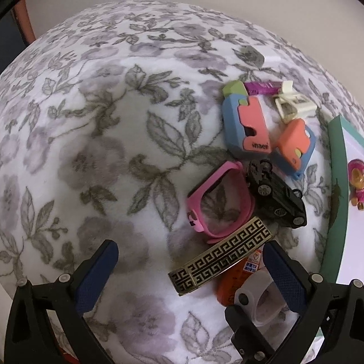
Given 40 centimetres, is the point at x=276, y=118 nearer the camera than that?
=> Yes
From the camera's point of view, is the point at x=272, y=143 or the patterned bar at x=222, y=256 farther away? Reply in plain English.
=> Of the patterned bar at x=222, y=256 and the point at x=272, y=143, the one sitting further away is the point at x=272, y=143.
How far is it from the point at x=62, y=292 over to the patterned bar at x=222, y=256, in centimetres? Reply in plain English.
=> Between the point at x=62, y=292 and the patterned bar at x=222, y=256, the distance is 10.0 centimetres.
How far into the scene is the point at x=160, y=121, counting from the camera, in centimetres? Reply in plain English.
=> The depth of the point at x=160, y=121 is 15.8 centimetres.
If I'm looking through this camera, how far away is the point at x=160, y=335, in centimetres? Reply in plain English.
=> In camera coordinates, the point at x=160, y=335 has a depth of 10.5 centimetres.
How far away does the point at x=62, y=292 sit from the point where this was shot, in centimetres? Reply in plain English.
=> The camera is separated from the point at x=62, y=292 by 5.1 centimetres.
